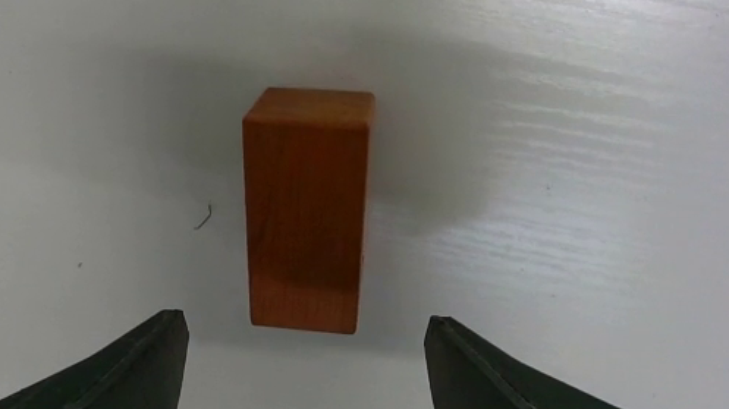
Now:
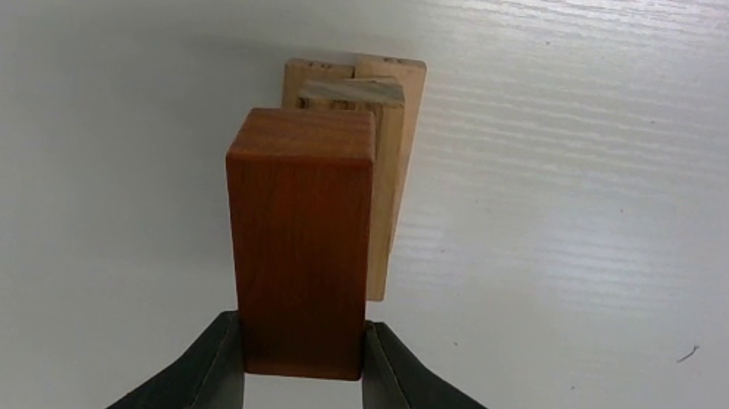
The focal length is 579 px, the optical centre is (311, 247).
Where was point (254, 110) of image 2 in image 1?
moved
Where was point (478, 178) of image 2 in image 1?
out of view
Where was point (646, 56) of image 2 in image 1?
out of view
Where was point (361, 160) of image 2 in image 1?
moved
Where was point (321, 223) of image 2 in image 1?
moved
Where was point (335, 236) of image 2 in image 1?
moved
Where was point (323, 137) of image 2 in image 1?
moved
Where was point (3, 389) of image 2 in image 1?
out of view
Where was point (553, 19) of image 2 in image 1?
out of view
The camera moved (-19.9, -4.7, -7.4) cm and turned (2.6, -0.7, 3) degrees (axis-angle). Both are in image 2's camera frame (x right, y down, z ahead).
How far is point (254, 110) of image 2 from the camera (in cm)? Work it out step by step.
Match in image 1: it moved, so can't triangulate
Depth by eye: about 13.6 cm
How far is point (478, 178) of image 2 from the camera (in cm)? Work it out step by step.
Match in image 1: out of view, so can't triangulate
Depth by eye: about 22.9 cm
